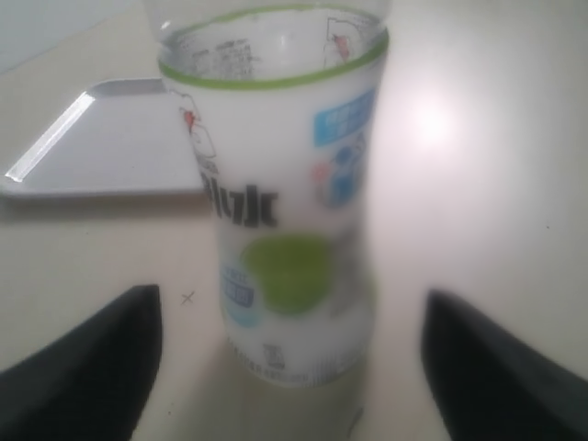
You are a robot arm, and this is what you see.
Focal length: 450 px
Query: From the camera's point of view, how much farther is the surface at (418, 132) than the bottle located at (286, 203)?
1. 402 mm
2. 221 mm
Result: 2.
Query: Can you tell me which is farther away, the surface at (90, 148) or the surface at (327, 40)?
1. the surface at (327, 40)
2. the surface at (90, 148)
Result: 2.
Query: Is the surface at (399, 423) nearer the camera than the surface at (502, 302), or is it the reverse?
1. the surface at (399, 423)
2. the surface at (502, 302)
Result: 1.
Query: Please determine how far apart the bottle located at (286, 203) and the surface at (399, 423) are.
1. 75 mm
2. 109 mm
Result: 2.
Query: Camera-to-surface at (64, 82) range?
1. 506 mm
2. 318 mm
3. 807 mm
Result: 1.
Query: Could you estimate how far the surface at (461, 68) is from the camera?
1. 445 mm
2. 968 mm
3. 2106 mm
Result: 1.
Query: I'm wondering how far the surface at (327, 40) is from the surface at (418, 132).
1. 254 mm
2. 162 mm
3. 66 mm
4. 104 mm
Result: 1.
